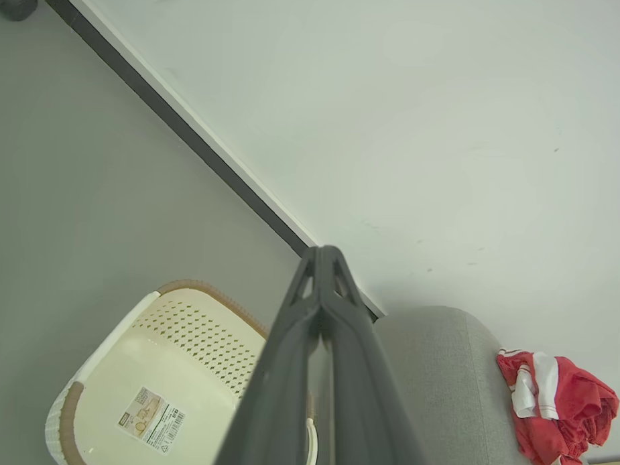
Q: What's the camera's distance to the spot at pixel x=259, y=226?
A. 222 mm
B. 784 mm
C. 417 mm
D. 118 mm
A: B
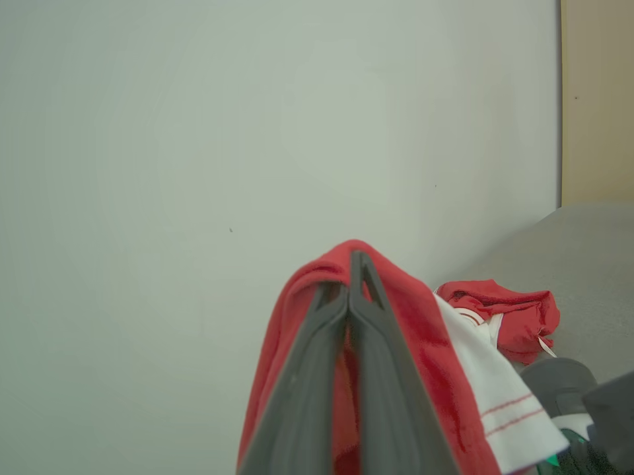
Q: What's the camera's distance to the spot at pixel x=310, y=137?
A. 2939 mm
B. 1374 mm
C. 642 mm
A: C
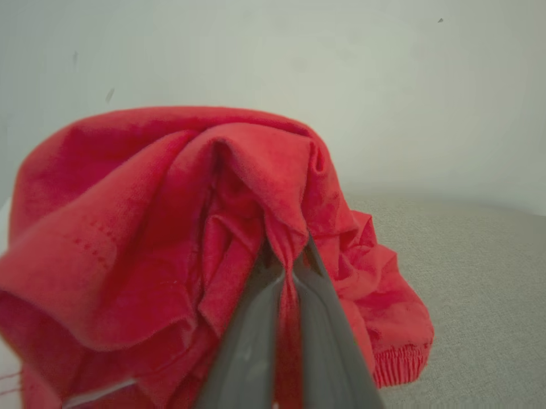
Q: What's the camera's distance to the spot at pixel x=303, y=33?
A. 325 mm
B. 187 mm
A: A
